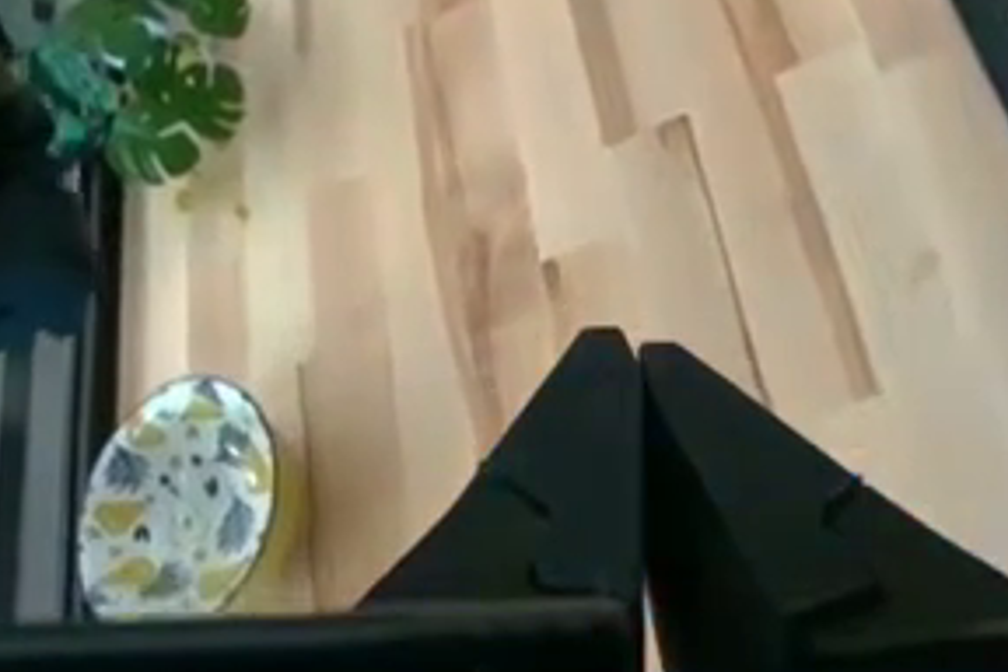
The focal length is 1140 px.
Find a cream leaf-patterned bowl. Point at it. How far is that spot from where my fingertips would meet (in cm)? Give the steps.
Where the fingertips would meet: pixel (650, 387), depth ≈ 11.0 cm
Cream leaf-patterned bowl: pixel (180, 495), depth ≈ 56.4 cm
Forward = object depth - fingertip depth = 56.4 - 11.0 = 45.4 cm
Right of the fingertips ≈ -19.2 cm
Down from the fingertips ≈ 13.4 cm
Straight-line distance = sqrt(forward^2 + right^2 + down^2) = sqrt(45.4^2 + (-19.2)^2 + 13.4^2) = 51.1 cm
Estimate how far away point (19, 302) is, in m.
0.349
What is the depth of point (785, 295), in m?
0.473
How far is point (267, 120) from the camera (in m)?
0.669
